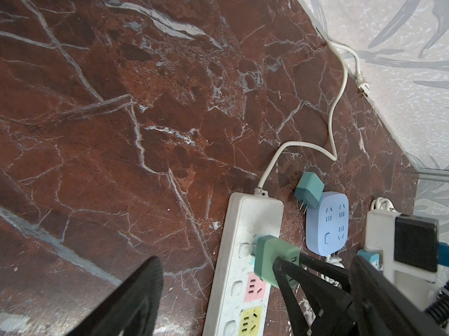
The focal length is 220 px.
Horizontally, the gripper falls on this side of the white power strip in the photo: right
Side of the blue socket block seen at [327, 216] the gripper is on (as seen in the image): left
the way the teal plug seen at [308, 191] has to move sideways to be horizontally centred in the shot: left.
The vertical direction in the image that takes the gripper toward the white power strip is down.
The vertical direction in the picture that takes the white power strip to the blue socket block seen at [327, 216] is up.
Toward the teal plug, the white power strip must move in the image in this vertical direction: up.
